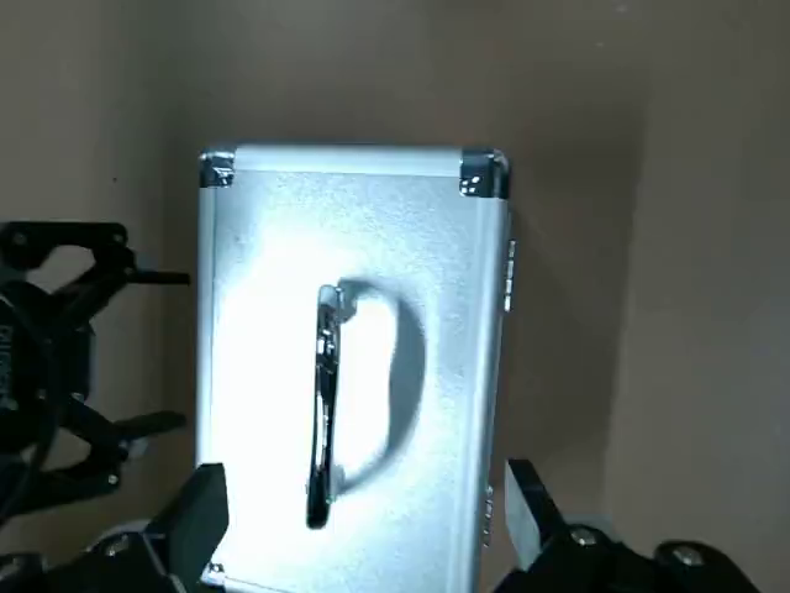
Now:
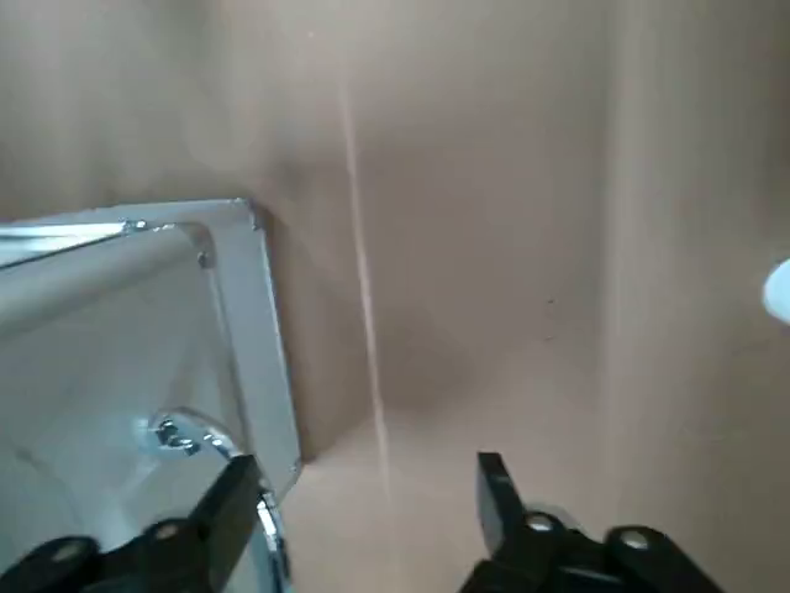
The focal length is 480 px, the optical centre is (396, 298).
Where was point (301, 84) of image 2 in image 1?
[579, 90]
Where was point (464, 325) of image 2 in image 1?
[707, 343]
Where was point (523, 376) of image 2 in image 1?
[765, 402]
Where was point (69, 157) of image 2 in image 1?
[292, 131]
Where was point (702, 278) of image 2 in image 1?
out of view
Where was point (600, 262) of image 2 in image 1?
out of view
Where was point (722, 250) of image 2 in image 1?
out of view
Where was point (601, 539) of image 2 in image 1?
on the gripper
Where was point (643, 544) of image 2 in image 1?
on the gripper
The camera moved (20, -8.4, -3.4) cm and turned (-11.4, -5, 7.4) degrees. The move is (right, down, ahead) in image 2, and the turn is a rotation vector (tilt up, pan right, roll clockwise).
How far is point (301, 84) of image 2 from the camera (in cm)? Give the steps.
In image 1: (579, 90)
Lens distortion: small
Corrected for the turn = (579, 90) rotated by (11.4, 5, -7.4) degrees = (615, -77)
Shift in x = 615 - 301 = 314 px
Pixels from centre = 615 - 396 = 219 px
Depth = (focal length · move right - pixels from centre · move ahead) / shift = (480 · 20 - 219 · (-3.4)) / 314 = (9600 - (-744.6)) / 314 = 10344.6 / 314 = 32.9 cm
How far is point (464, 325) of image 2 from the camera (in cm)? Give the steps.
In image 1: (707, 343)
Lens distortion: small
Corrected for the turn = (707, 343) rotated by (11.4, 5, -7.4) degrees = (771, 201)
Shift in x = 771 - 464 = 307 px
Pixels from centre = 771 - 396 = 375 px
Depth = (focal length · move right - pixels from centre · move ahead) / shift = (480 · 20 - 375 · (-3.4)) / 307 = (9600 - (-1275)) / 307 = 10875 / 307 = 35.4 cm
